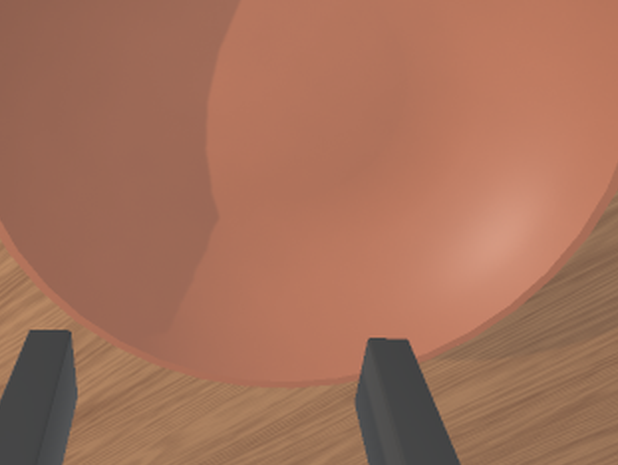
How do the surface at (4, 320) and the bowl at (303, 62) compare, which is closer to the camera?
Answer:
the bowl at (303, 62)
Estimate the camera's range to the surface at (603, 261). Roughly is fine.
Answer:
about 26 cm
I want to know how far the surface at (469, 42) is from the camera. Roughly is fine.
Answer:
about 20 cm
From the camera, how far is the surface at (106, 320)? Roughly is fine.
Answer:
about 21 cm
